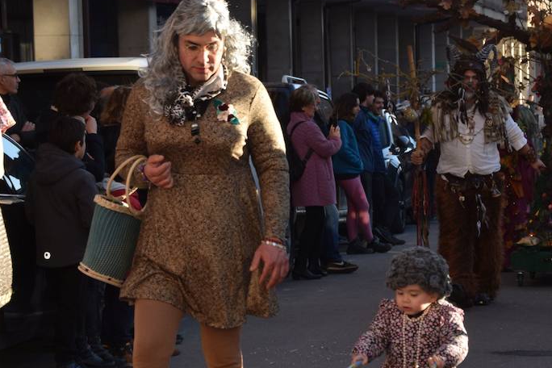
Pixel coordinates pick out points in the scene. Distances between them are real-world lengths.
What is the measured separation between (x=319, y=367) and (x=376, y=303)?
11.5ft

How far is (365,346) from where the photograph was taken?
6.09 m

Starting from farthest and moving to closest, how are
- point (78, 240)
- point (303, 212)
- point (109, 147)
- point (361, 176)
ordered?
point (361, 176) > point (303, 212) > point (109, 147) > point (78, 240)

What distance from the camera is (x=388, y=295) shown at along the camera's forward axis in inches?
570

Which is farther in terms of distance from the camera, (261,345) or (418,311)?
(261,345)

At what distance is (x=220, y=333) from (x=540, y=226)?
29.2 ft

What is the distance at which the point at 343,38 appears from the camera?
41677mm

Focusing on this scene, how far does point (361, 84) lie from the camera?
2007 centimetres

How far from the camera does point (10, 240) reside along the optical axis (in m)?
9.77

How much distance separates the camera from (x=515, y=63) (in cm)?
1373

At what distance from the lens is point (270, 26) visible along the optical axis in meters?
36.6

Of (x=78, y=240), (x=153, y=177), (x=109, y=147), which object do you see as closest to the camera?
(x=153, y=177)

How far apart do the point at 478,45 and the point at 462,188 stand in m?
1.19

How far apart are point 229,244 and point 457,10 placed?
623 cm

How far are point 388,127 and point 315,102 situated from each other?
5.48 metres

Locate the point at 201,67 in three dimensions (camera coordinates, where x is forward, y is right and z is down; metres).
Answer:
(6.18, -0.28, -0.44)

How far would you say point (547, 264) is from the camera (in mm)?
14706

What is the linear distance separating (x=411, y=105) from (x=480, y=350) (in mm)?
5186

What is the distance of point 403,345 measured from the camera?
20.1ft

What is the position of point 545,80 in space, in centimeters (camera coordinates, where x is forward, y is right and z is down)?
(1330, 220, -85)

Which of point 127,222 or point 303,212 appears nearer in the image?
point 127,222

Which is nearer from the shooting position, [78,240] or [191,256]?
[191,256]

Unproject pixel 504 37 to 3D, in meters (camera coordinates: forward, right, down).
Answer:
(12.93, 1.82, -1.16)
